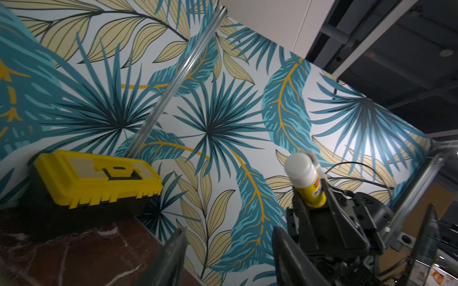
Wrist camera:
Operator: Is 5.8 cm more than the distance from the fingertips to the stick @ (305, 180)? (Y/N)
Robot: N.
